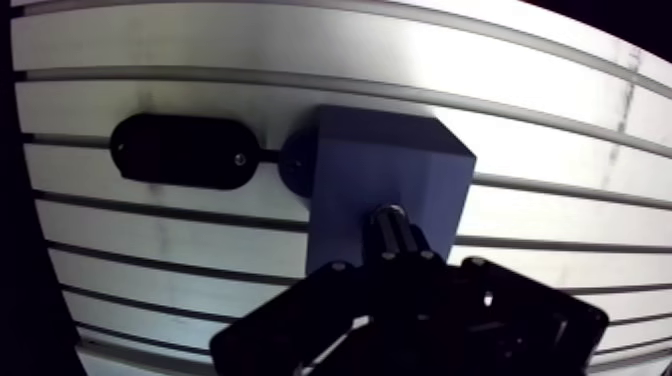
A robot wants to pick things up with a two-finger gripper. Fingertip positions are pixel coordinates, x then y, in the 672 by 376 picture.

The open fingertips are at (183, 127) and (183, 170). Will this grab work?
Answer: No

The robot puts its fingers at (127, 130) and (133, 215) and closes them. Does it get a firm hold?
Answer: No

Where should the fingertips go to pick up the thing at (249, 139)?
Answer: [[183, 100], [185, 195]]

